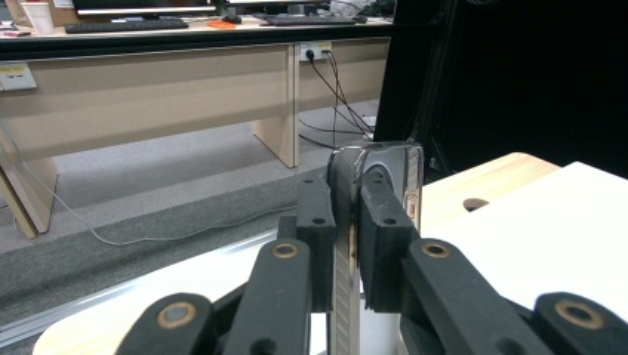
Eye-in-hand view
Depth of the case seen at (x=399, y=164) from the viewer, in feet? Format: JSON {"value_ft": 0.4}
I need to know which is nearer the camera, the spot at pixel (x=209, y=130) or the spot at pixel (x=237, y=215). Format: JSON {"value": "spot at pixel (x=237, y=215)"}
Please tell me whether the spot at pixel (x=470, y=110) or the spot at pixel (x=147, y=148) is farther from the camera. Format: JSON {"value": "spot at pixel (x=147, y=148)"}
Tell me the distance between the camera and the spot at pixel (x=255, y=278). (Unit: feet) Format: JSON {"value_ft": 0.2}
